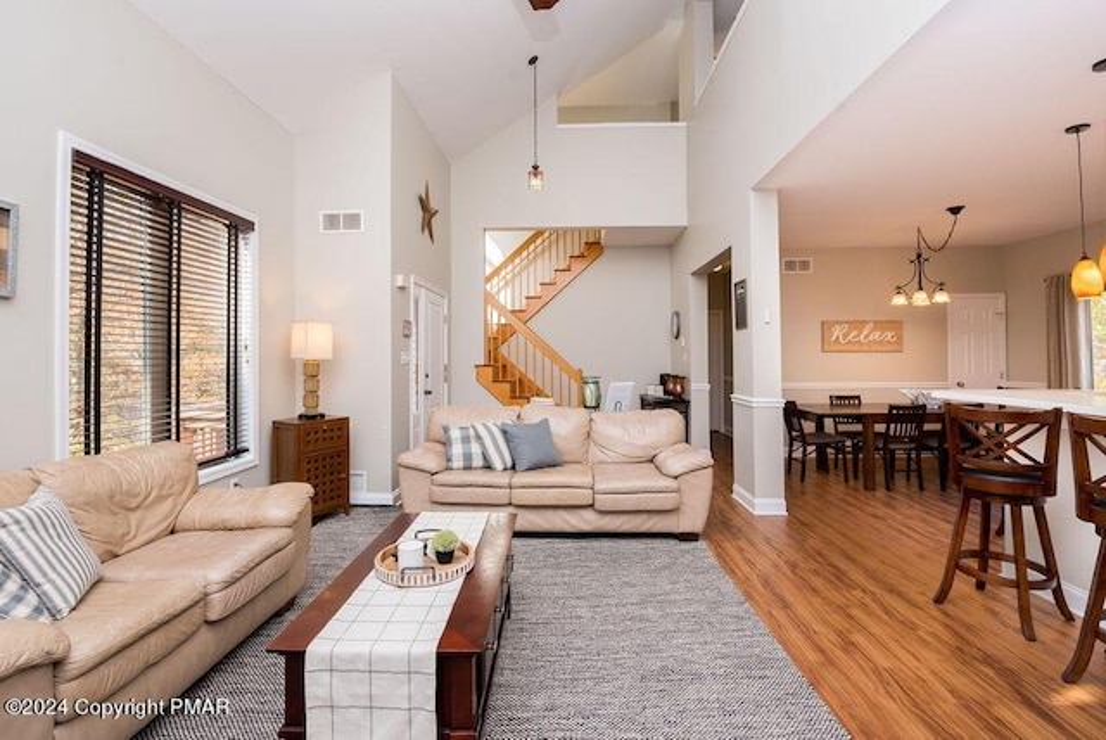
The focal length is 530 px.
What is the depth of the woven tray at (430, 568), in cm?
203.9
